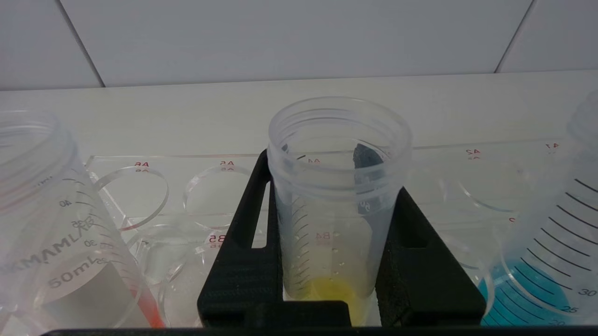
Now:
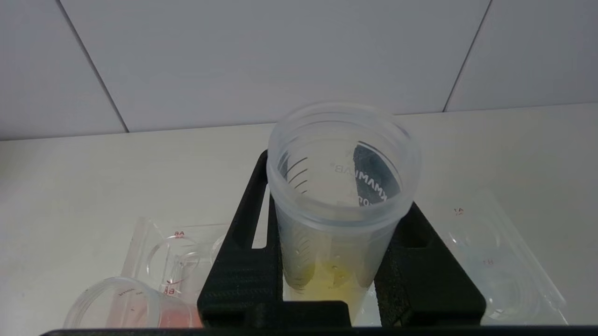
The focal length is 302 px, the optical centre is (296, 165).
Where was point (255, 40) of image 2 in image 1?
out of view
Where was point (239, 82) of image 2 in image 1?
out of view
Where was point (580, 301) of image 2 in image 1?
out of view
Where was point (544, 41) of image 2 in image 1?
out of view
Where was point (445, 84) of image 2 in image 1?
out of view
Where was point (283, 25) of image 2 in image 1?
out of view
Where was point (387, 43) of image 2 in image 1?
out of view
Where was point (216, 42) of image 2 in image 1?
out of view
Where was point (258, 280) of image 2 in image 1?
on the gripper
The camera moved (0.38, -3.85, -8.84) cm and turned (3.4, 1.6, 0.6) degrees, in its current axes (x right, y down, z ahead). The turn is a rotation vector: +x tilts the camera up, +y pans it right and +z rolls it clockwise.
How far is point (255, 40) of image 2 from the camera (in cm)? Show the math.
In image 1: out of view, so can't triangulate
Estimated depth ≈ 29.8 cm
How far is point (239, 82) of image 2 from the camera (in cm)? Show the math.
In image 1: out of view, so can't triangulate
Estimated depth ≈ 33.1 cm
